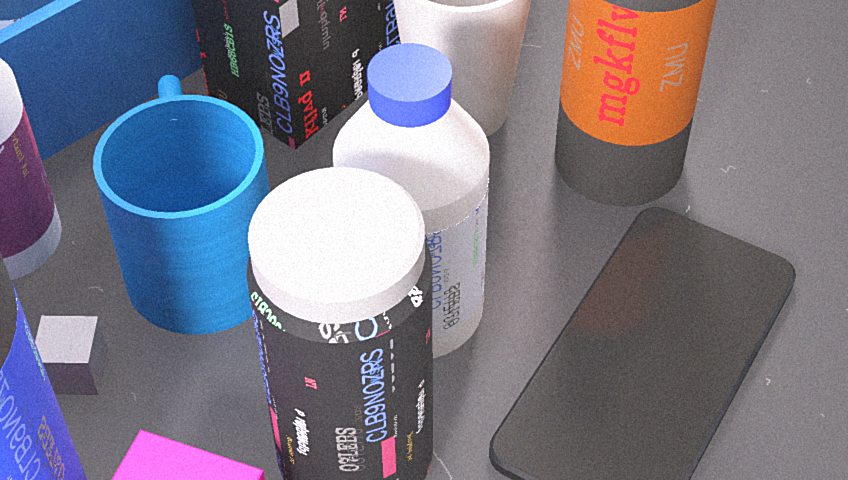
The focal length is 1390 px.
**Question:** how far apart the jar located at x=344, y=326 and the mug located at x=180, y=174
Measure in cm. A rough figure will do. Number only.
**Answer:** 19

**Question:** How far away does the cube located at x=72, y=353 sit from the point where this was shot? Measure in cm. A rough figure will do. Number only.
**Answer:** 55

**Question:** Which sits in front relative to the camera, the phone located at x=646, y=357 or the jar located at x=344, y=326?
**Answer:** jar

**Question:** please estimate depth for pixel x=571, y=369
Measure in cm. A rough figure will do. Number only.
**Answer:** 56

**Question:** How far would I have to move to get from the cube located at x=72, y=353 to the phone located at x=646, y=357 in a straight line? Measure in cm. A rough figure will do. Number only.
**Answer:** 23

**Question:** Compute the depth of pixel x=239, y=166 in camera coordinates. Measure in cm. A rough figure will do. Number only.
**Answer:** 59

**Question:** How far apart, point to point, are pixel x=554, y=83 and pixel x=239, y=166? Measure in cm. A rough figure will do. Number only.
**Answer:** 17

